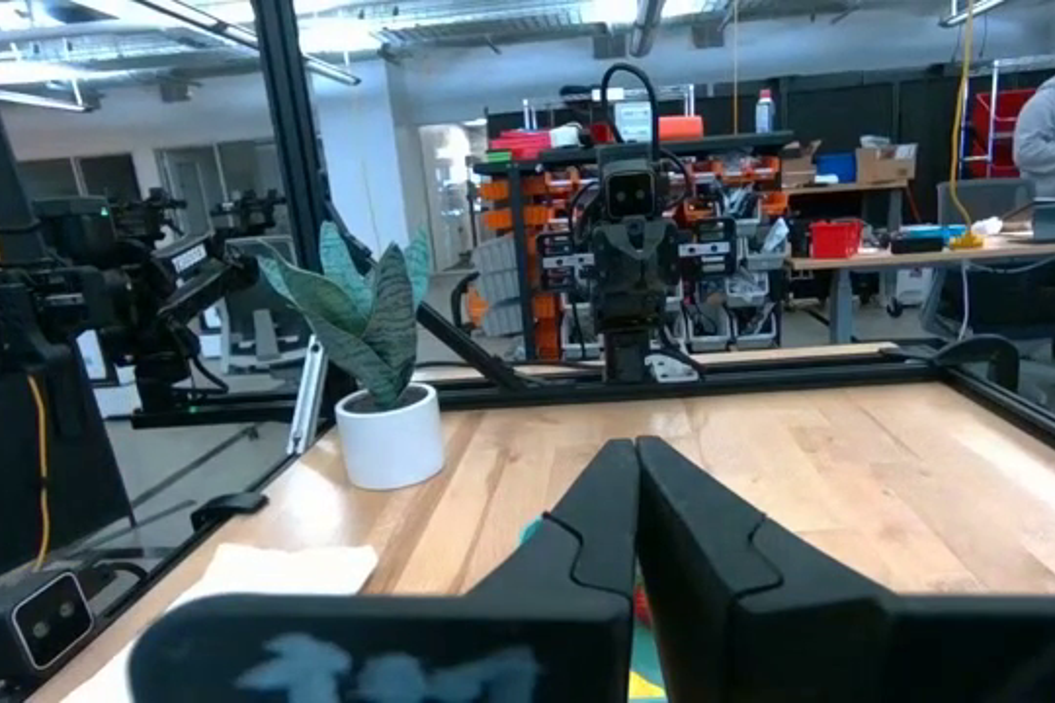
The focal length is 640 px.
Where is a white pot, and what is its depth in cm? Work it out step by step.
Position in the image: (391, 440)
Endpoints: (342, 445), (441, 430)
Apparent span = sqrt((441 - 342)**2 + (445 - 430)**2) = 100 px
Actual span ~ 8.9 cm
Depth = focal length * actual span / apparent span = 640 * 8.9 / 100 = 57.0 cm
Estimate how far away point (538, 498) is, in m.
0.536
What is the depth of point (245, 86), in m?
4.765
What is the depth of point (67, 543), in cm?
217.5
